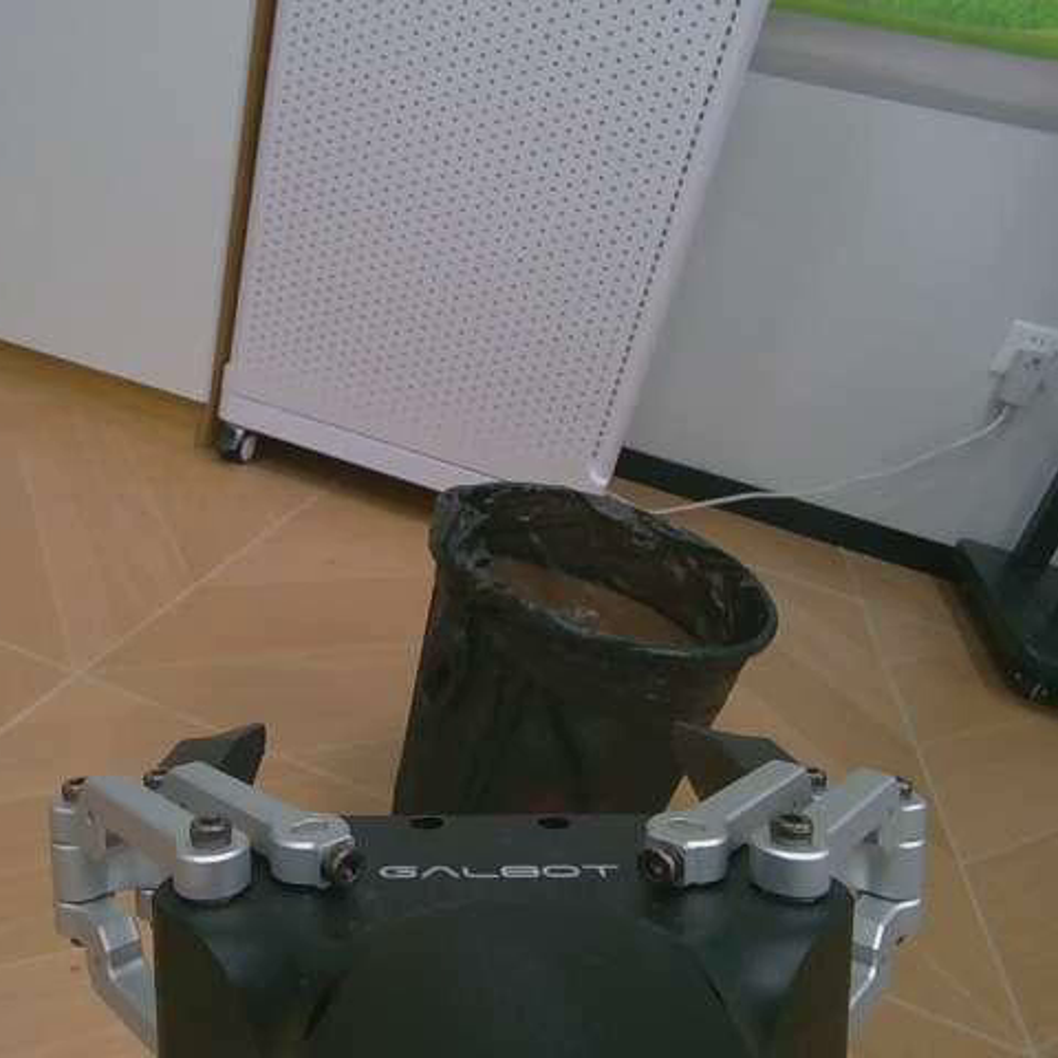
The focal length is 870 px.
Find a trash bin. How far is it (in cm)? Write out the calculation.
Location: (583, 662)
Edges: (426, 643), (730, 685)
Apparent size = sqrt((730 - 426)**2 + (685 - 643)**2) = 307 px
True size ~ 18.8 cm
Distance from the camera = focal length * true size / apparent size = 870 * 18.8 / 307 = 53.3 cm
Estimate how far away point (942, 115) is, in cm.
128.4
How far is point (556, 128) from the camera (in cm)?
99.5
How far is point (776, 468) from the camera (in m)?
1.536
